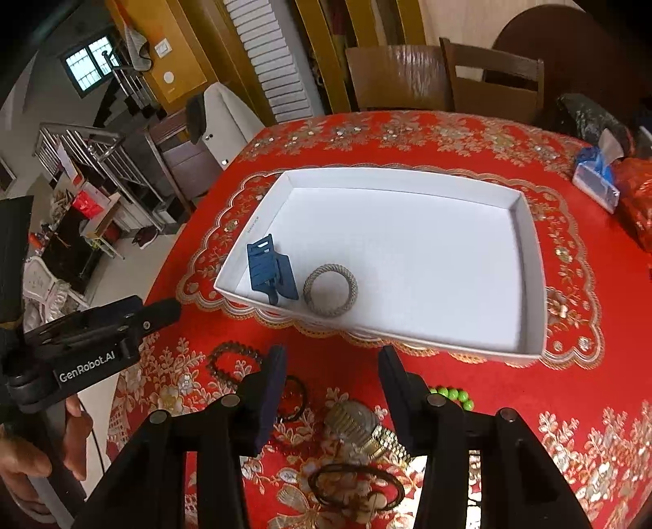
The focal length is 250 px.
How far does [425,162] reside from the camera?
13.06 inches

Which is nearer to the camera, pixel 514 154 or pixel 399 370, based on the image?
pixel 399 370

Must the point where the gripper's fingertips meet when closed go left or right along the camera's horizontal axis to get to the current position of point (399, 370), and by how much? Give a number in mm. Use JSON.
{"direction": "right", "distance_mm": 28}

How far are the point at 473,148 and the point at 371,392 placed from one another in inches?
16.30

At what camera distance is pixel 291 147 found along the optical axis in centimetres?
44.9

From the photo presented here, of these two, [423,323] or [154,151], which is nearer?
[423,323]

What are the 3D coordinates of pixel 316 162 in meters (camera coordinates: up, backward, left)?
(0.216, -0.393, 0.022)

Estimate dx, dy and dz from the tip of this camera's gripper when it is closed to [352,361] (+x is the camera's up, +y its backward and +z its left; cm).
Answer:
(-2.9, -9.0, -2.0)

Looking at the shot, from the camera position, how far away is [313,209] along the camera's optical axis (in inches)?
12.89

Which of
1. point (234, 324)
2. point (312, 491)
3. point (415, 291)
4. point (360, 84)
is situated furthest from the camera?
point (360, 84)

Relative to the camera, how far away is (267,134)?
0.522 m

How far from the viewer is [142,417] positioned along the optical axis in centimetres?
23.5

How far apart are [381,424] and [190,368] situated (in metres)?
0.221

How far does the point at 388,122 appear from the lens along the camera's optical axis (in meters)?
0.424

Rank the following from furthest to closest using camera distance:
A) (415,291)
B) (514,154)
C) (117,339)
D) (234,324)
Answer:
1. (514,154)
2. (234,324)
3. (415,291)
4. (117,339)

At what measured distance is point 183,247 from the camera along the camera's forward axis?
374 millimetres

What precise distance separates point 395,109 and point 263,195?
73.5 cm

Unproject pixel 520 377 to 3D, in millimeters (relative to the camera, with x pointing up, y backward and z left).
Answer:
(-81, -168, -174)

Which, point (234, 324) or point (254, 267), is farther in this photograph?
point (234, 324)

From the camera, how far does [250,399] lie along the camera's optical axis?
0.267 ft

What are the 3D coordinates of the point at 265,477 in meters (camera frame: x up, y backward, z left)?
(-0.175, -0.179, 0.059)

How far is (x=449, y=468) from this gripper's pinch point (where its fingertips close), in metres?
0.088

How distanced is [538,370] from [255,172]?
522 millimetres

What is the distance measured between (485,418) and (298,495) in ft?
0.616

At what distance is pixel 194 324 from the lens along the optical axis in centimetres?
28.5

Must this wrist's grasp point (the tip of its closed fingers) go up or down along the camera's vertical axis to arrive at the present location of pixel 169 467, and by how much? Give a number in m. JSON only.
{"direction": "down", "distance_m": 0.016}

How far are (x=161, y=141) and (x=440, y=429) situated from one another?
1.142 meters
